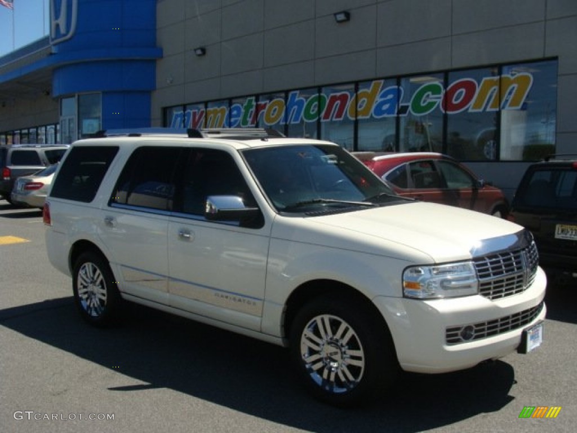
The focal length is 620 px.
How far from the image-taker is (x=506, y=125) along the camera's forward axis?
14.6 metres

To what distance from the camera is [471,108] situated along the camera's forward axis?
1519 centimetres

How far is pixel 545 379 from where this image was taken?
15.8 feet

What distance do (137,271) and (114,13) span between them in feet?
79.7

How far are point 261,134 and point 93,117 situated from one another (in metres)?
24.6

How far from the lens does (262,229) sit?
15.2 ft

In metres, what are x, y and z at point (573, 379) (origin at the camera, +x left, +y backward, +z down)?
(-2.21, -4.80, 1.26)

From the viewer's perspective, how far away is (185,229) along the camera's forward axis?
517 centimetres

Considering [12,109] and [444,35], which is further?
[12,109]

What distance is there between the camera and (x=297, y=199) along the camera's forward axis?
16.1ft

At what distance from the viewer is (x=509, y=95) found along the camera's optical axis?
47.3ft

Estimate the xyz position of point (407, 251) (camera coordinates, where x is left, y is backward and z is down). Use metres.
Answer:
(-0.76, -3.96, 0.22)

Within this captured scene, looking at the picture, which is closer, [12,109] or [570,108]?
[570,108]

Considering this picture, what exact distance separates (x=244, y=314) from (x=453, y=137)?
39.7ft

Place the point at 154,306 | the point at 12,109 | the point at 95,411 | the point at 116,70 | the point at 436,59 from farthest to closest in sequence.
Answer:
the point at 12,109 > the point at 116,70 > the point at 436,59 > the point at 154,306 > the point at 95,411

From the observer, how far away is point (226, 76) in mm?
22344

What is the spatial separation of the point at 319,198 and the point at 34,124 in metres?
38.9

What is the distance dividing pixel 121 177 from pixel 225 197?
1814mm

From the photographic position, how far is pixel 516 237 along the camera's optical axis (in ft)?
14.8

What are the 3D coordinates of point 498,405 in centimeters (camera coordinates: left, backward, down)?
(-147, -433, 132)

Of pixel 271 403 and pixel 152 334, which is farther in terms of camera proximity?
pixel 152 334

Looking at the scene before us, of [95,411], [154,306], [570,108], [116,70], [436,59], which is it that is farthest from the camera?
[116,70]

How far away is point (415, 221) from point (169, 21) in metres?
23.2
